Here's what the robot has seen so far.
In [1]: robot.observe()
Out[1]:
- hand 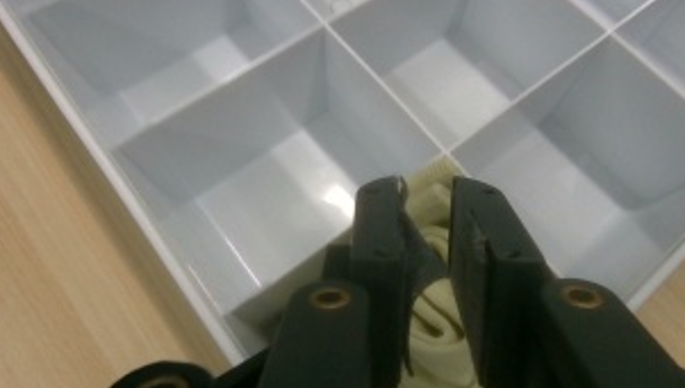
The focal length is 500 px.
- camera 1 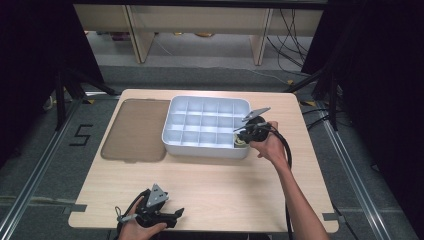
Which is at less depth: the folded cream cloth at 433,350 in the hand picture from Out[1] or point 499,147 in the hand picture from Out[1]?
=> the folded cream cloth at 433,350 in the hand picture from Out[1]
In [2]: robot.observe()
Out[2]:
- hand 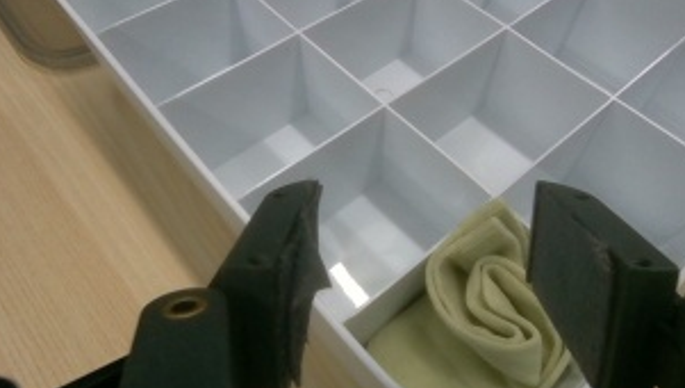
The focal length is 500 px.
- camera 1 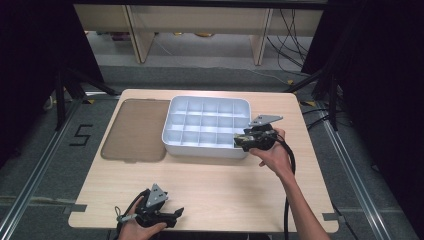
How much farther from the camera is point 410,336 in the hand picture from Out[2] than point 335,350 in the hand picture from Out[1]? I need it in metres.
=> 0.123 m
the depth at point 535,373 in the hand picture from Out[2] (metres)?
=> 0.147 m
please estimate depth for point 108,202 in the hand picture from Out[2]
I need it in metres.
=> 0.255 m
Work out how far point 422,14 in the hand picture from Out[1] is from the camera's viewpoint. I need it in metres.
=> 0.201 m
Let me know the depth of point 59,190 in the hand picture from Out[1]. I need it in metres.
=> 0.206 m
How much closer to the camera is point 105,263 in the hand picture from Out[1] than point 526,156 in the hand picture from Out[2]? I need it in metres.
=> 0.061 m
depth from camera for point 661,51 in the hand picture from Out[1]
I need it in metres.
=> 0.222 m
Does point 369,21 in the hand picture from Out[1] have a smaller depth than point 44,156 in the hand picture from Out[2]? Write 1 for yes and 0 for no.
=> 1
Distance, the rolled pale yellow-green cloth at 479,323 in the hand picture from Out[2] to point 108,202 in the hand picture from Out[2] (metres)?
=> 0.190 m
